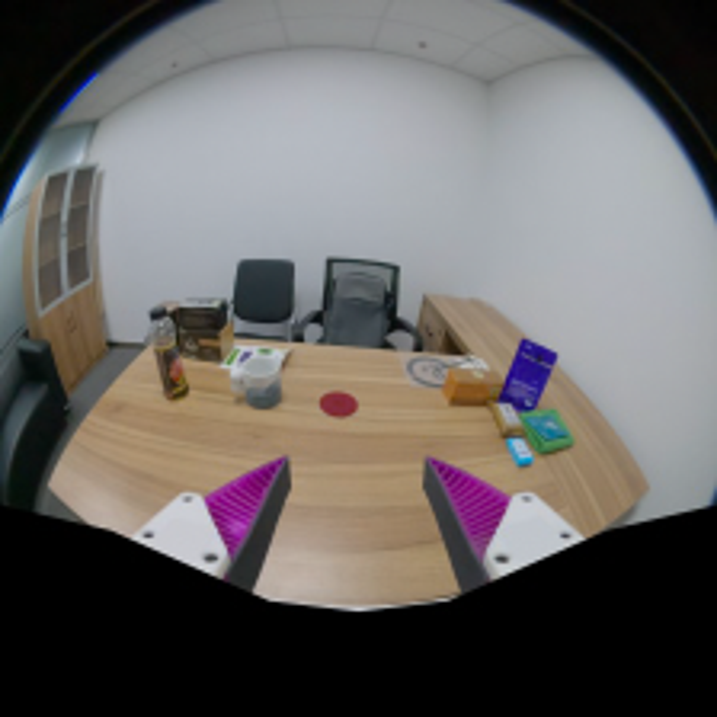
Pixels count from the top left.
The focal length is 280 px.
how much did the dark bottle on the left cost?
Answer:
can't tell from the photo
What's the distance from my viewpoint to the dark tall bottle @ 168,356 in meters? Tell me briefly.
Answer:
Estimated at 0.518 m.
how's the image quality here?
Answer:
it's evenly lit but a bit soft and low-res, with fisheye distortion and black edges.
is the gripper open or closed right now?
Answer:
it's open, with a wide gap between the two fingers.
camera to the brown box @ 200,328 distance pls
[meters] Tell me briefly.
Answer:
Roughly 0.686 m from the viewpoint.
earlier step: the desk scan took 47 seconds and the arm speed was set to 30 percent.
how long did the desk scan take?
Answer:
47 seconds
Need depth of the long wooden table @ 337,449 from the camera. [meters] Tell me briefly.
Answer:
0.534 m, roughly.
